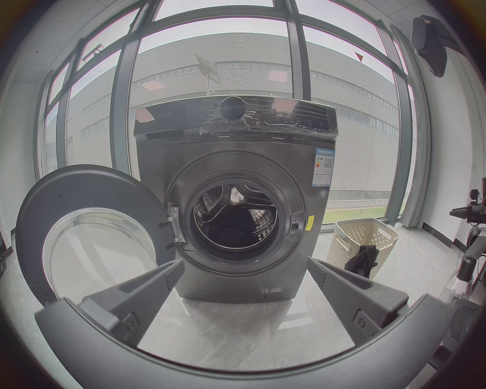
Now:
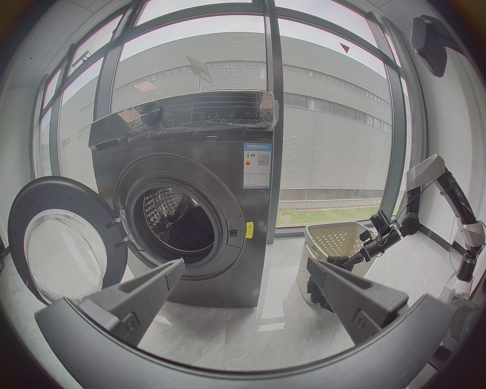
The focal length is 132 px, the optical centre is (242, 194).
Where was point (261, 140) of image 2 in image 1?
[328, 147]
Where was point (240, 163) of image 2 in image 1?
[312, 165]
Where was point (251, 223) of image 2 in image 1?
[312, 217]
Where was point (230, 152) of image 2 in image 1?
[305, 155]
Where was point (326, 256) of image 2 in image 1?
[359, 246]
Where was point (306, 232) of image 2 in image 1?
[336, 227]
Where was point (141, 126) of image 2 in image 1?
[219, 119]
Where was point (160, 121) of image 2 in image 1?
[243, 118]
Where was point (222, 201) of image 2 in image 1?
[292, 198]
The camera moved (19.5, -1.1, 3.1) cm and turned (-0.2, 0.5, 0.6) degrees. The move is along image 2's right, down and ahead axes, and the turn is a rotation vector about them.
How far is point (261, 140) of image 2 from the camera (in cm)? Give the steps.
Same point in image 1: (328, 147)
Lens distortion: too large to triangulate
Depth ≈ 29.1 cm
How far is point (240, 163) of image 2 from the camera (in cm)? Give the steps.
Same point in image 1: (312, 165)
Lens distortion: too large to triangulate
Depth ≈ 30.6 cm
